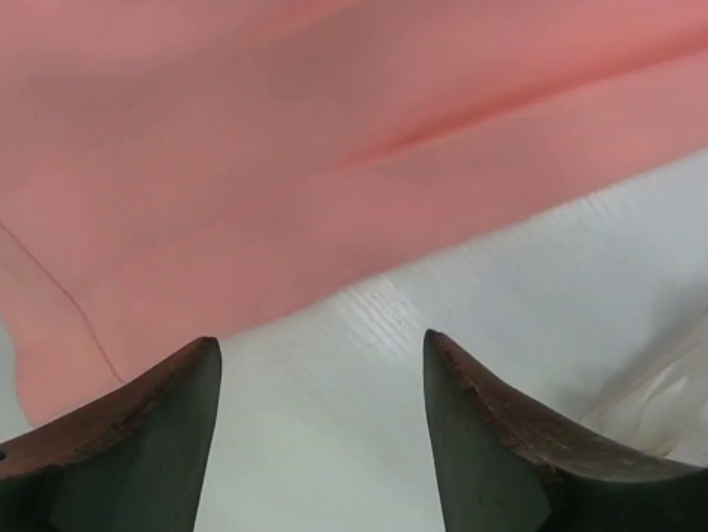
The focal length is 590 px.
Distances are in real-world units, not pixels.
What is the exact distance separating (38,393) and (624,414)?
0.825 ft

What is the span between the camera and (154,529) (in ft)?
0.317

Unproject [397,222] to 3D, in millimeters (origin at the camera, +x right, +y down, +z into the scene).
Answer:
(16, -16, 220)

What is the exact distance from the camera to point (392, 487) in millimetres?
267

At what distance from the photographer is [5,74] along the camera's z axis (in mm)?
209

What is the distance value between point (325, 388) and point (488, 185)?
4.22 inches

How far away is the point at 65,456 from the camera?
2.92 inches

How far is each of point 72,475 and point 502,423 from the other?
5.9cm

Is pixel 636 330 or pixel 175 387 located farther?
pixel 636 330

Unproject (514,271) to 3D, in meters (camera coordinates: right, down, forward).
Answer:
(0.060, 0.002, 0.224)

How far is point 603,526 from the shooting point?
4.9 centimetres

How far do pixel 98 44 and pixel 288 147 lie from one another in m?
0.075

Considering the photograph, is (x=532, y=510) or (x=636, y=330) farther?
(x=636, y=330)

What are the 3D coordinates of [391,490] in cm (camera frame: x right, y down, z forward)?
(1.7, 10.2, 26.8)

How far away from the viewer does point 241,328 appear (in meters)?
0.242

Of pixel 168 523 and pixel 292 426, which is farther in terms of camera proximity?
pixel 292 426

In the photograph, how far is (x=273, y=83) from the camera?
0.205 metres

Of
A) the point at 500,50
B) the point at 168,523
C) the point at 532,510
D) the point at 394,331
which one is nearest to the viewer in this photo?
the point at 532,510

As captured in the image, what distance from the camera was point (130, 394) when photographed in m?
0.101

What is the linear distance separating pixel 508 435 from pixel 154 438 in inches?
2.22

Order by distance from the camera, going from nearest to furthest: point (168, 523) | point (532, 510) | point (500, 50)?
point (532, 510) < point (168, 523) < point (500, 50)

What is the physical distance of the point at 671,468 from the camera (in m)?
0.067

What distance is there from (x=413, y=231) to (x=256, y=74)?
7.9cm
